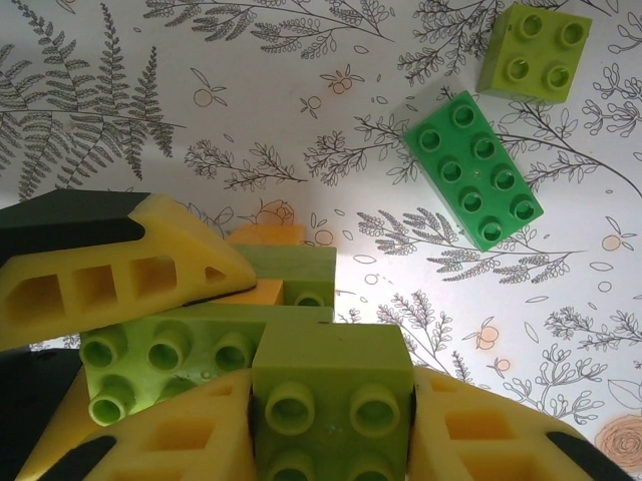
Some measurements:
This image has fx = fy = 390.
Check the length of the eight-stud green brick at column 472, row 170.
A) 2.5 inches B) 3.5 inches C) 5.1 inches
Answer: A
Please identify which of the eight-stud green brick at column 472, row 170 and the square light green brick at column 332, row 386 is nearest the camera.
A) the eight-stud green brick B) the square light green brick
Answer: B
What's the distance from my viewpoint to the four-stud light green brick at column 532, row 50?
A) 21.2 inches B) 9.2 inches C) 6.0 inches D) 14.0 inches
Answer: C
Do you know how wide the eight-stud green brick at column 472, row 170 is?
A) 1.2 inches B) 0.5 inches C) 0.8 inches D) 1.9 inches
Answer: A
